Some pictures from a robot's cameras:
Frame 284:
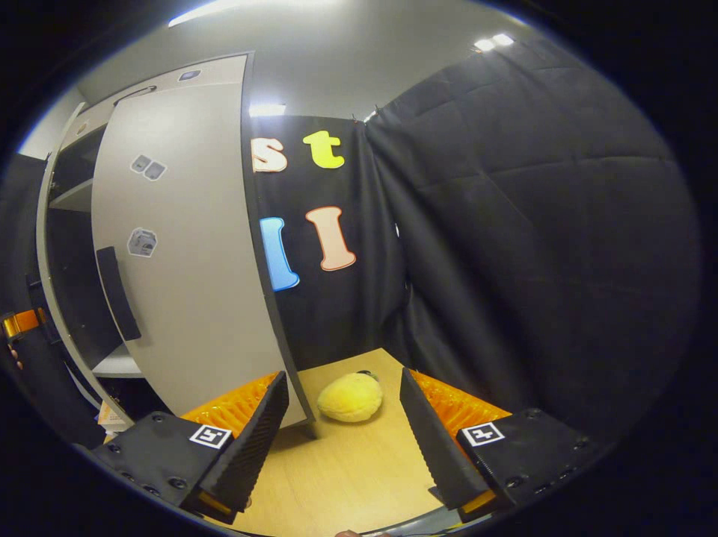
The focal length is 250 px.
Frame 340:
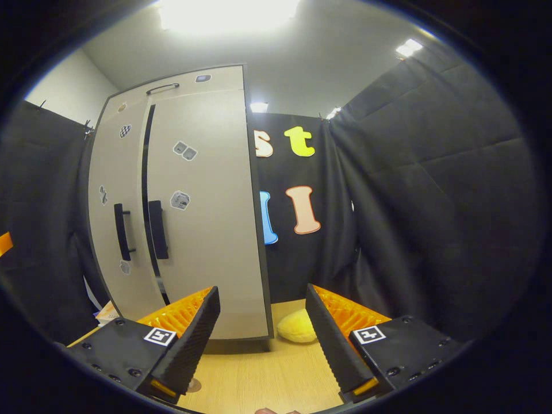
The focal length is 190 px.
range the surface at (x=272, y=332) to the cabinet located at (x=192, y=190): 46.5 cm
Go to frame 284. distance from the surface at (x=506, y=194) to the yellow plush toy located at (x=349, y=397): 78.5 cm
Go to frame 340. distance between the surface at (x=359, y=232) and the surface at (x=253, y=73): 227.1 cm
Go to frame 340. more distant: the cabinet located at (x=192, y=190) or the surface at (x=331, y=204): the surface at (x=331, y=204)
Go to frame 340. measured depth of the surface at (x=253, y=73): 168.0 cm
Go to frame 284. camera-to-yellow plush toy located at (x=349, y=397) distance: 51.0 cm
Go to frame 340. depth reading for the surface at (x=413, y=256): 64.6 cm
